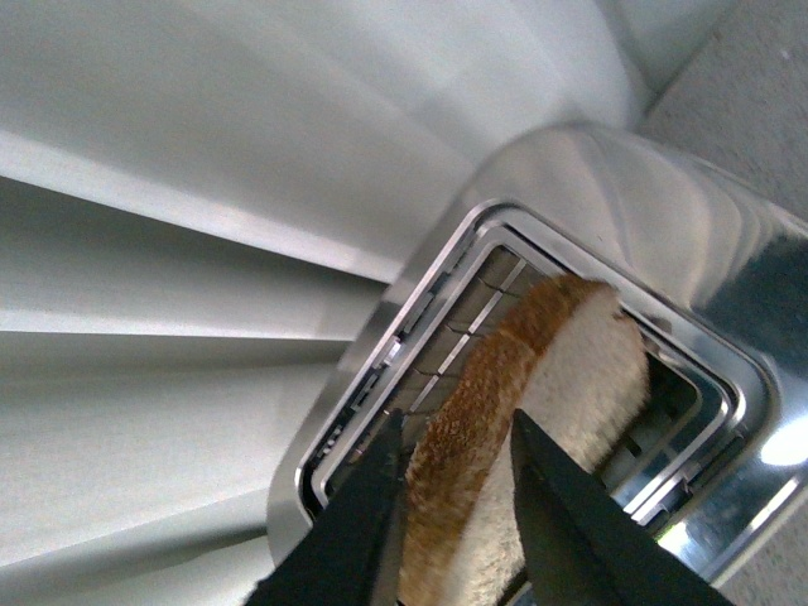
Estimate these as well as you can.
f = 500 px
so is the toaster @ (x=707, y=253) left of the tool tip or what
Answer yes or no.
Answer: No
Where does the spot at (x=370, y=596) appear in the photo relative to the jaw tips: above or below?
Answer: Below
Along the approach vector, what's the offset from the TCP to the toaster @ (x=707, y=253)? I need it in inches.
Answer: 2.6
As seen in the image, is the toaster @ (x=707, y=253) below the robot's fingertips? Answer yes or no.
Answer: No
